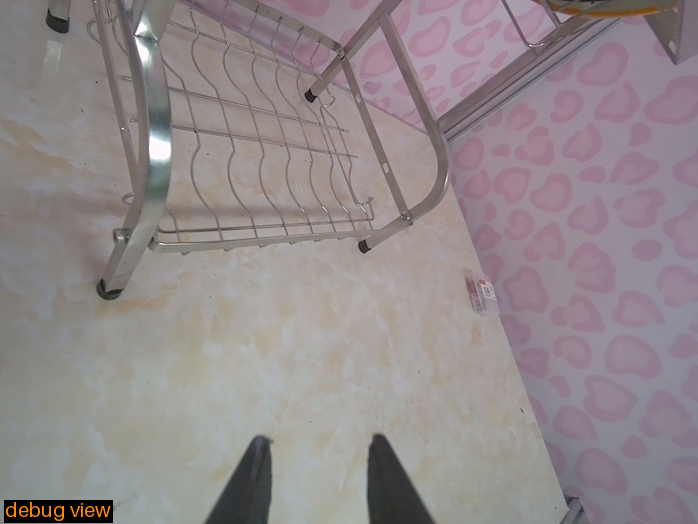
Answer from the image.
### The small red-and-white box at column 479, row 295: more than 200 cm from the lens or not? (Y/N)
N

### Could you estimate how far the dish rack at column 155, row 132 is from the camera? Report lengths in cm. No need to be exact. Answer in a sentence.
It's about 15 cm away.

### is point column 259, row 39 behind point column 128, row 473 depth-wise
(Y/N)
Y

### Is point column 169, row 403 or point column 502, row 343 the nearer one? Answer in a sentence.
The closer one is point column 169, row 403.

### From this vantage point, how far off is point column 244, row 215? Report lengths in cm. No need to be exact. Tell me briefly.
Around 35 cm.

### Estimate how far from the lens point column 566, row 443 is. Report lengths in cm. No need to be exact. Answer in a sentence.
The camera is 70 cm from point column 566, row 443.

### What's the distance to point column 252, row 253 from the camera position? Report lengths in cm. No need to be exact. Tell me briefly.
34 cm from the camera.

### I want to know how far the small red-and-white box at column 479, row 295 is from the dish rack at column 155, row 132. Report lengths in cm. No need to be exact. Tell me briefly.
Straight line: 61 cm.

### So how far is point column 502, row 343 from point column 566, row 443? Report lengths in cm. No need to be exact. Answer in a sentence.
It's about 21 cm.

